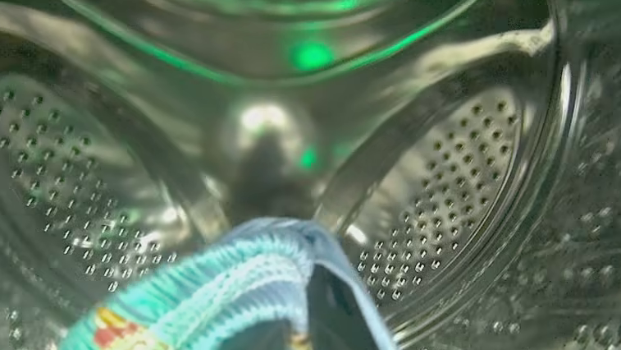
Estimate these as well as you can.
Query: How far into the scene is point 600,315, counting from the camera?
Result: 28.0 centimeters
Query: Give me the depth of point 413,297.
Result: 39.3 centimeters
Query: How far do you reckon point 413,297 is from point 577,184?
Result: 17.4 centimeters
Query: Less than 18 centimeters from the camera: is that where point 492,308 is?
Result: no
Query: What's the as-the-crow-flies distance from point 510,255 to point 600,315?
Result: 9.5 centimeters
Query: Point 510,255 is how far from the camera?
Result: 36.9 centimeters
